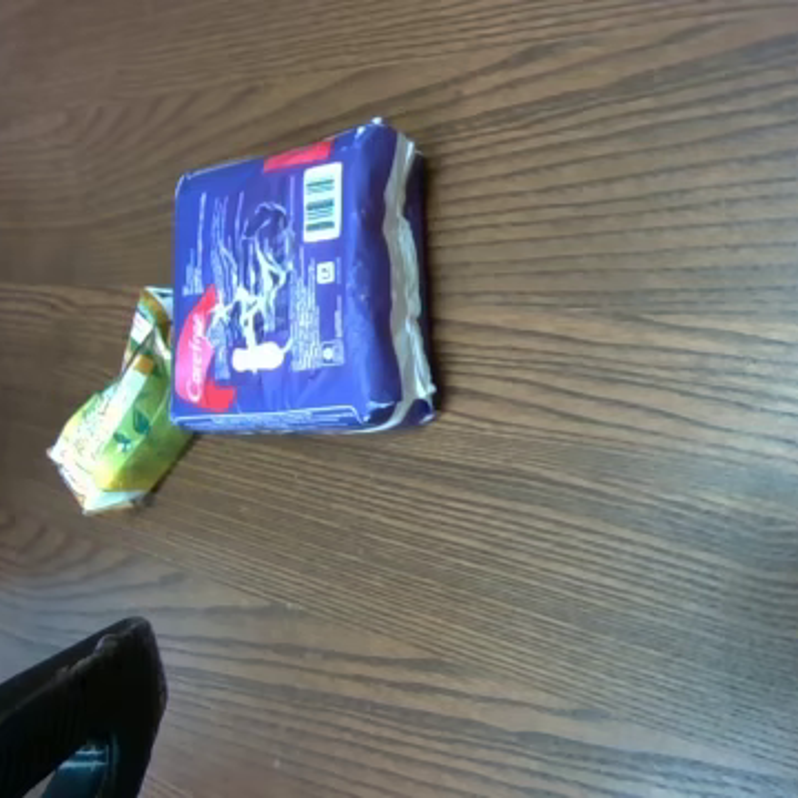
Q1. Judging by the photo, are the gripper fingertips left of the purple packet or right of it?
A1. right

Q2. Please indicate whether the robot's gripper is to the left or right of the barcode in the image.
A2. right

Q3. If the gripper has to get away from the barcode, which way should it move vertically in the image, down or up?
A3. down

